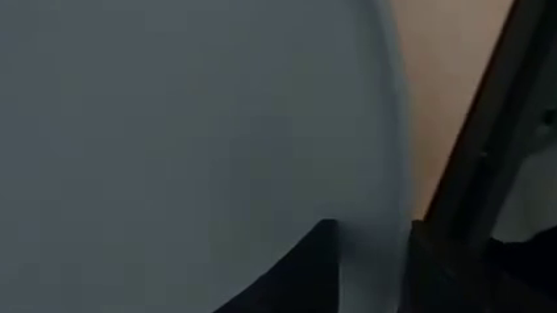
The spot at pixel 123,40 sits twelve centimetres from the camera.
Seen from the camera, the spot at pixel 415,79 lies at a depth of eleven centimetres.
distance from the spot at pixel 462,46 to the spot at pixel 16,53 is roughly twelve centimetres
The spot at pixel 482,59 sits eleven centimetres from the camera.
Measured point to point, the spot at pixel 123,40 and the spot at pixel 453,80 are nine centimetres apart.
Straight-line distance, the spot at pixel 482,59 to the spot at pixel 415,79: two centimetres.
